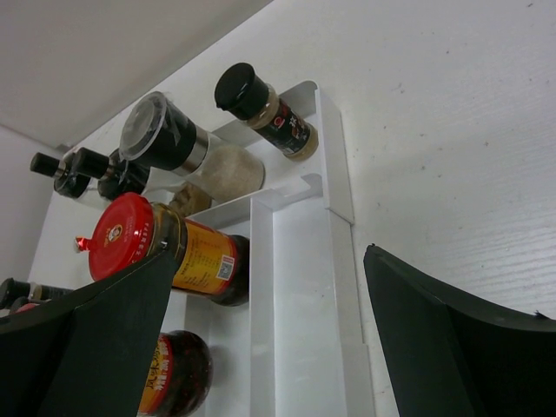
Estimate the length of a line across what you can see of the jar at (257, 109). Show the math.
Physical span ≈ 11.0 cm
Edges: (222, 75), (308, 158)
Span in pixels = sqrt((308 - 222)^2 + (158 - 75)^2) = 120 px
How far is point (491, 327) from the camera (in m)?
0.061
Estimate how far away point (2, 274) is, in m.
0.700
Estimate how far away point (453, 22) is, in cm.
29.2
